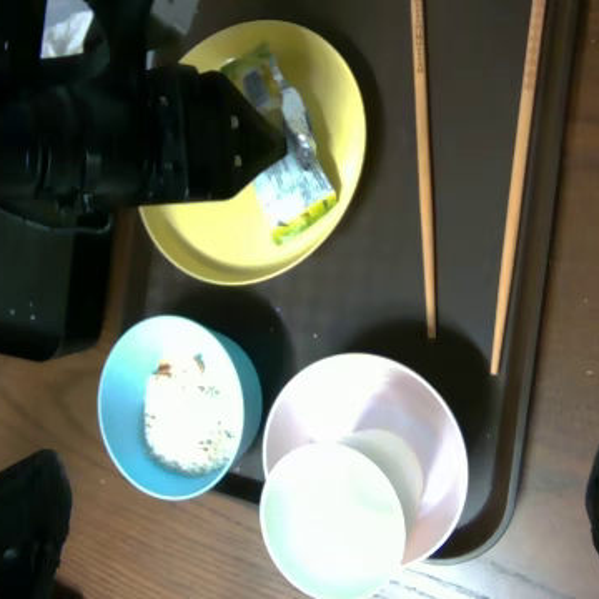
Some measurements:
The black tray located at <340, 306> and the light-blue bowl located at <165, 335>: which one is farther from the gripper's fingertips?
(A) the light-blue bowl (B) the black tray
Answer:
(A) the light-blue bowl
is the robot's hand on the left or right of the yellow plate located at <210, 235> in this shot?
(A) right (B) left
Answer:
(A) right
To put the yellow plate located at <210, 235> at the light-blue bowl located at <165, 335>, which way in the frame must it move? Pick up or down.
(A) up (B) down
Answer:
(B) down
